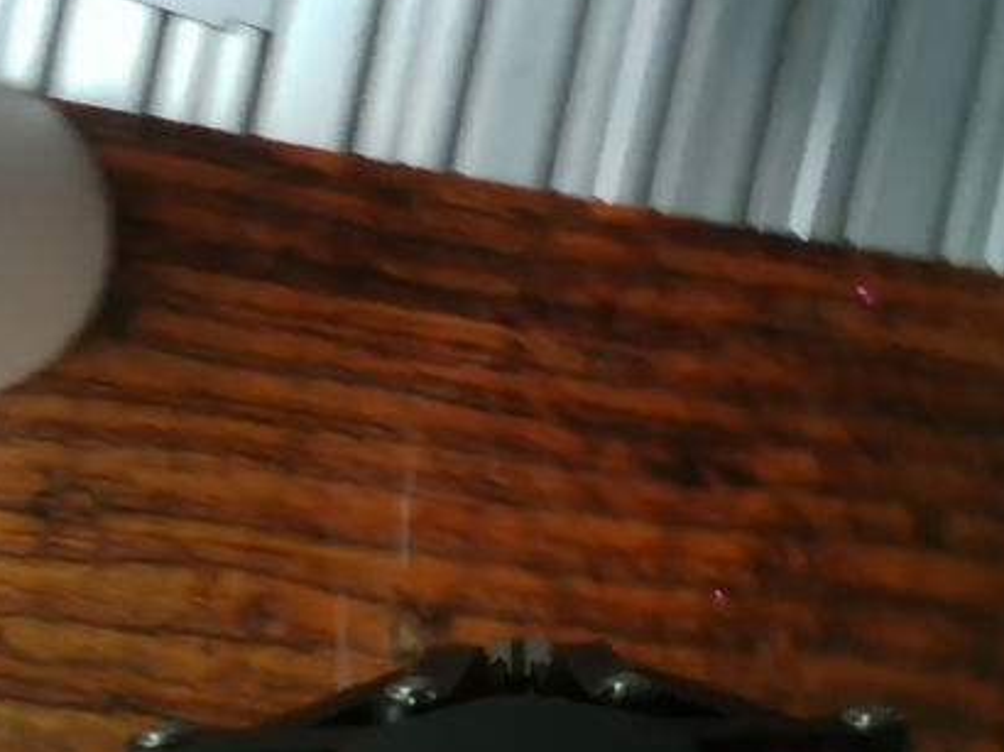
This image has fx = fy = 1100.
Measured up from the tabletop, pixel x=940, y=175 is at 0.0 inches.
